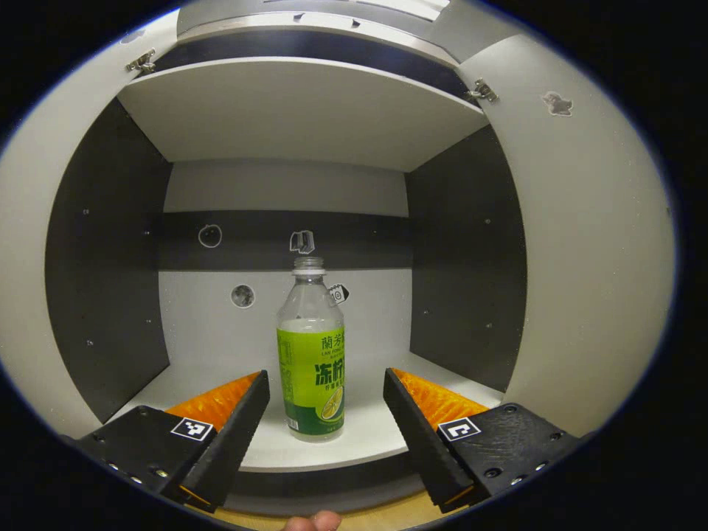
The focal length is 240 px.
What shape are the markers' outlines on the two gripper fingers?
Square
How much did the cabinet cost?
I can't tell the cabinet's price from the photo.
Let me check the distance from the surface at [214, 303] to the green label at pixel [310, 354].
25.6 cm
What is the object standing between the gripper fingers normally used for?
It is normally used for holding a drink.
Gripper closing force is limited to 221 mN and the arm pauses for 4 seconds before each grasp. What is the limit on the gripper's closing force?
The gripper's closing force is limited to 221 mN.
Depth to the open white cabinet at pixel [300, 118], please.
25.6 cm
